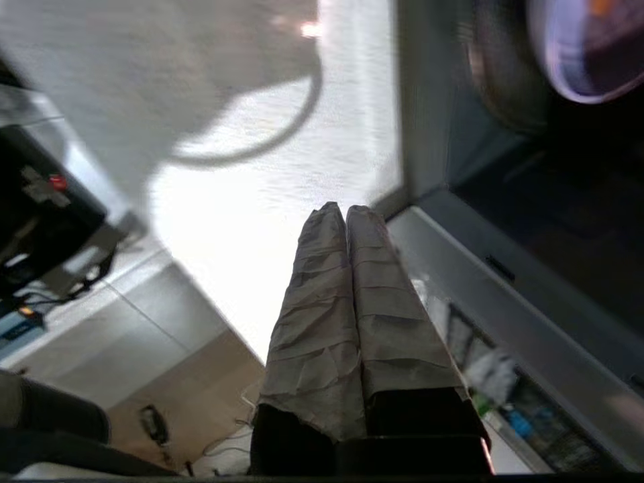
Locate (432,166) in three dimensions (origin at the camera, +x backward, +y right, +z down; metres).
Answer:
(-0.288, 0.070, -0.048)

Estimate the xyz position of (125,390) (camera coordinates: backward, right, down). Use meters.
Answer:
(-1.778, -0.822, 0.620)

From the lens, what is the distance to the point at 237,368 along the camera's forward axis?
212.9cm

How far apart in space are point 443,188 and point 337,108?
0.285ft

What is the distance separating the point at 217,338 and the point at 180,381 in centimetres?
28.8

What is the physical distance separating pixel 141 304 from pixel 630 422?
4.984ft

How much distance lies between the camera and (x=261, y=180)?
0.270 m

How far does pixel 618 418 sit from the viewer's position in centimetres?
23.5

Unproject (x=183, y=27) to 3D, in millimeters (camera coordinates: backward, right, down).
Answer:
(-188, -60, -93)

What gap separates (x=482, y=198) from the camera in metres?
0.276

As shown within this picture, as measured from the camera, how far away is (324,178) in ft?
0.986

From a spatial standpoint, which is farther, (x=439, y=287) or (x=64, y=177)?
(x=64, y=177)

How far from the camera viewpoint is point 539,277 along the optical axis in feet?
0.834

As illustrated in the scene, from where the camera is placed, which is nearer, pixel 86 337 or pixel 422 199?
pixel 422 199

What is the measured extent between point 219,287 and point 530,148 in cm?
22.6

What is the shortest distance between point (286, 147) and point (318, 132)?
0.89 inches

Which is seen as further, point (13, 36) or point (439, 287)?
point (439, 287)

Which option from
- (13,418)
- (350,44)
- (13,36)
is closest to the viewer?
(13,36)

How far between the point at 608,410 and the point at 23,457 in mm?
468

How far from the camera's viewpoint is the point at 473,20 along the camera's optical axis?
18.7 cm

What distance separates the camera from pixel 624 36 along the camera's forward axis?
9.50 inches

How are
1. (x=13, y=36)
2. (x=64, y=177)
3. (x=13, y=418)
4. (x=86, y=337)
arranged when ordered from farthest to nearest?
(x=86, y=337), (x=64, y=177), (x=13, y=418), (x=13, y=36)

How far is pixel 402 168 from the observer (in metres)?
0.339
